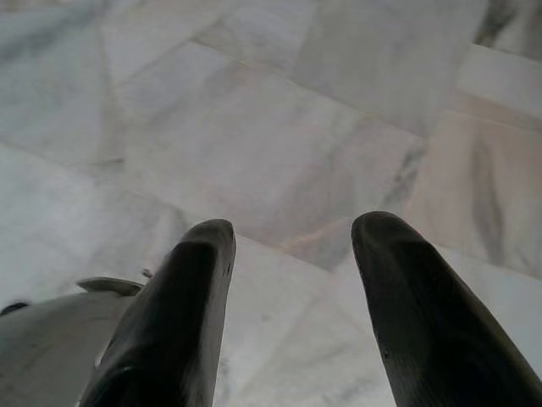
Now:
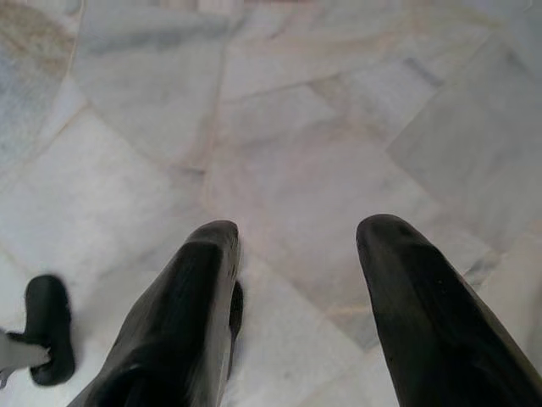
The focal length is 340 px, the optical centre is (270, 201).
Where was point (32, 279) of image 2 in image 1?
out of view
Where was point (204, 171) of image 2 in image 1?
[122, 158]
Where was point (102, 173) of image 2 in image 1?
[23, 194]
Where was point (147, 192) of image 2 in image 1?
[74, 196]
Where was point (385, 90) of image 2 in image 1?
[271, 19]
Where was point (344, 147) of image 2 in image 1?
[248, 88]
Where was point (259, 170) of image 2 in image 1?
[174, 138]
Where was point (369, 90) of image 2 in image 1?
[255, 24]
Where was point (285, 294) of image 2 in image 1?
[238, 245]
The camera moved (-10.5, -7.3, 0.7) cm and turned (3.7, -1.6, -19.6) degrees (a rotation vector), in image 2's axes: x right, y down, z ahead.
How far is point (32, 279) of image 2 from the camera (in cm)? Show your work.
Same point in image 1: out of view, so can't triangulate
Depth by eye: about 63.2 cm
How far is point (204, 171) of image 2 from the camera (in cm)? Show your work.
Same point in image 1: (122, 158)
Lens distortion: small
Without the rotation = (122, 158) rotated by (-3.7, 1.6, 19.6) degrees = (153, 136)
Parallax in x = 153 - 204 = -51 px
Pixels from centre = 153 - 270 = -117 px
Depth = (focal length * move right - pixels from centre * move ahead) / parallax = (340 * (-10.5) - (-117) * 0.7) / (-51) = (-3570 - (-81.9)) / (-51) = -3488.1 / (-51) = 68.4 cm
